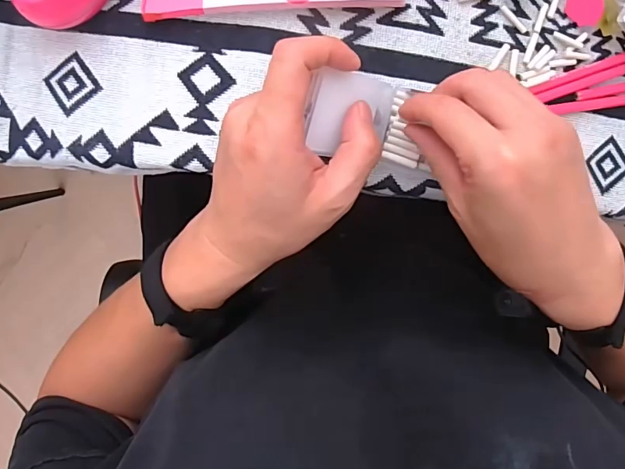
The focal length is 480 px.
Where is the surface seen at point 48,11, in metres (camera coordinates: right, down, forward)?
(-0.172, -0.137, 0.249)

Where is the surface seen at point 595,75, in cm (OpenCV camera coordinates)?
(21.6, -11.8, 30.6)

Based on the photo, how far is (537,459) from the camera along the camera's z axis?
0.211 m

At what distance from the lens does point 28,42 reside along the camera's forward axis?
292 mm

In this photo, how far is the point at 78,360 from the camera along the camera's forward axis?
337 mm

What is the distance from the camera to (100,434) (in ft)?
0.977

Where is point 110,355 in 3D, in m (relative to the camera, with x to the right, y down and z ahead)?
(-0.150, 0.092, 0.328)

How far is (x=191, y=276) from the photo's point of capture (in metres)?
0.300

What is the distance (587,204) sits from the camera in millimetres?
235

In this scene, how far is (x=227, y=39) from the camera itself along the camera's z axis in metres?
0.302

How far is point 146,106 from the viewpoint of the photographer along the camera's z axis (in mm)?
310

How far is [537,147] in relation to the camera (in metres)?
0.209
